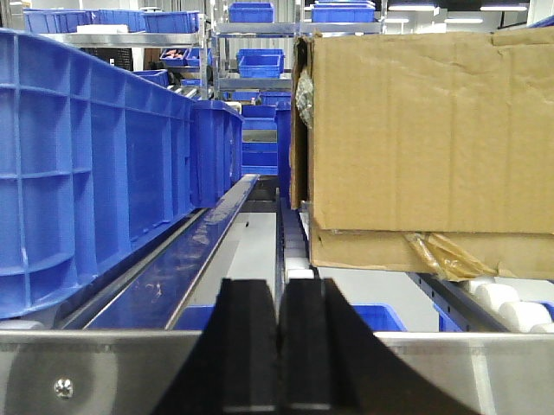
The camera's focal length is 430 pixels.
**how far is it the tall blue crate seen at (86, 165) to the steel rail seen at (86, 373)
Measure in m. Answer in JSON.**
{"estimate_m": 0.138}

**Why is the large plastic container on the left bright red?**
It isn't red; the large plastic container on the left is blue.

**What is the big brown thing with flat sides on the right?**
It is a cardboard box.

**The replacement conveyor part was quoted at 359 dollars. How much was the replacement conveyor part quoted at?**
It was quoted at 359 dollars.

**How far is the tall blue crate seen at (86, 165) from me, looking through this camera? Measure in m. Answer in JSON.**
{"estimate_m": 0.298}

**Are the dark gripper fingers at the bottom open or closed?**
They look closed or very nearly closed, with only a thin gap between them.

